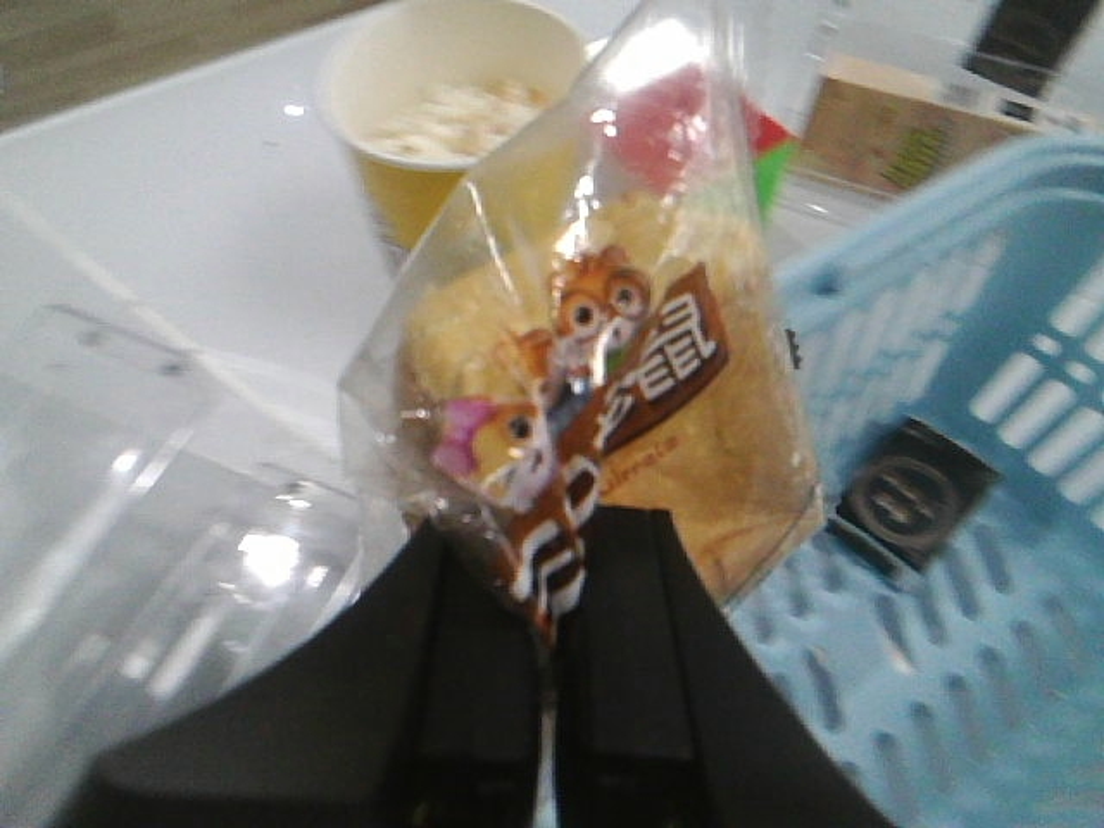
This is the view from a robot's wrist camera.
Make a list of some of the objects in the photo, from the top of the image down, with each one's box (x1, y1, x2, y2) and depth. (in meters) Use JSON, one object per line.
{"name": "yellow paper cup", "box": [321, 0, 586, 250], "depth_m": 0.388}
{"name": "brown cardboard box", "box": [799, 55, 1088, 193], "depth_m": 0.508}
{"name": "red and green package", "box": [599, 66, 797, 217], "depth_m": 0.122}
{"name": "blue plastic basket", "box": [733, 138, 1104, 828], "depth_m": 0.388}
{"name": "clear plastic container", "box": [0, 307, 402, 825], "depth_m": 0.449}
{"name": "black square object", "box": [830, 417, 999, 580], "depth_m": 0.414}

